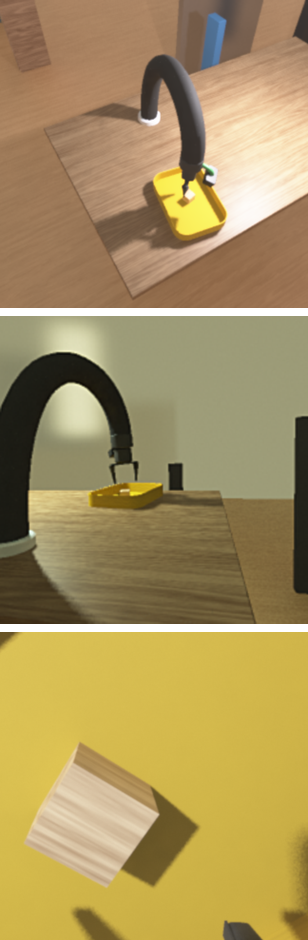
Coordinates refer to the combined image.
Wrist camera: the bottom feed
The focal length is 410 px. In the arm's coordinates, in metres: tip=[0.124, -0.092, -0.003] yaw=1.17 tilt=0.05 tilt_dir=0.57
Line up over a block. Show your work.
Block: at (93, 816)
Spot straight below the gripper: (87, 868)
Offset right in the image ≈ 0.002 m
Offset up in the image ≈ 0.018 m
Image right, in the arm's axes = (cos(yaw), sin(yaw)) = (cos(1.17), sin(1.17)) = (0.390, 0.921)
Image up, in the arm's axes = (-sin(yaw), cos(yaw)) = (-0.921, 0.390)
Move = offset right × image right + offset up × image up = 0.002 × (0.390, 0.921) + 0.018 × (-0.921, 0.390) = (-0.016, 0.009) m
Goal = tip + move = (0.124, -0.092) + (-0.016, 0.009) = (0.108, -0.083) m
Distance to move = √((-0.016)² + 0.009²) = 0.018 m
Lined up before moving (within 0.02 m)? 0.018 < 0.02, so yes
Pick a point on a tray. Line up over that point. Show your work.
Tray: at (216, 848)
Spot straight below the gripper: (87, 868)
Offset right in the image ≈ 0.048 m
Offset up in the image ≈ -0.007 m, after correcting for the viewing angle (in raw pixels, the point is above the landing spot)
Image right, in the arm's axes = (cos(yaw), sin(yaw)) = (cos(1.17), sin(1.17)) = (0.390, 0.921)
Image up, in the arm's axes = (-sin(yaw), cos(yaw)) = (-0.921, 0.390)
Move = offset right × image right + offset up × image up = 0.048 × (0.390, 0.921) + (-0.007) × (-0.921, 0.390) = (0.025, 0.041) m
Goal = tip + move = (0.124, -0.092) + (0.025, 0.041) = (0.149, -0.051) m
Distance to move = √(0.025² + 0.041²) = 0.048 m
Lined up before moving (within 0.02 m)? 0.048 ≥ 0.02, so no
